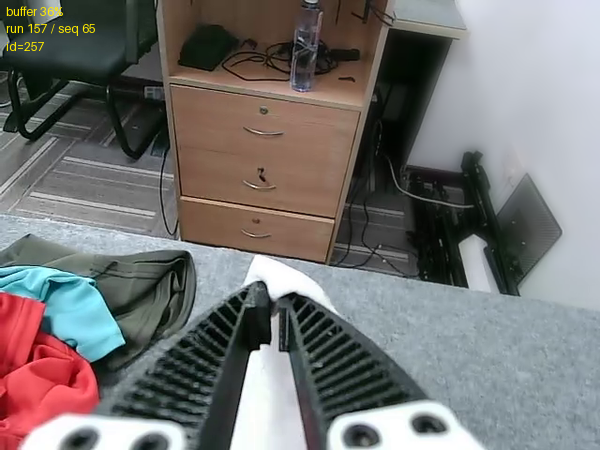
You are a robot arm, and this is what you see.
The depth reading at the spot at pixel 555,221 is 110 cm.
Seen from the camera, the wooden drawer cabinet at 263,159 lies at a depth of 118 cm.
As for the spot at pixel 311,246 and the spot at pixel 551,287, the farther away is the spot at pixel 311,246.
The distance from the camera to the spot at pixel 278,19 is 116 cm.
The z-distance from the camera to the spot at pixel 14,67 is 137 cm.
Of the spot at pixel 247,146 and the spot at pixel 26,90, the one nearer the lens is the spot at pixel 247,146.
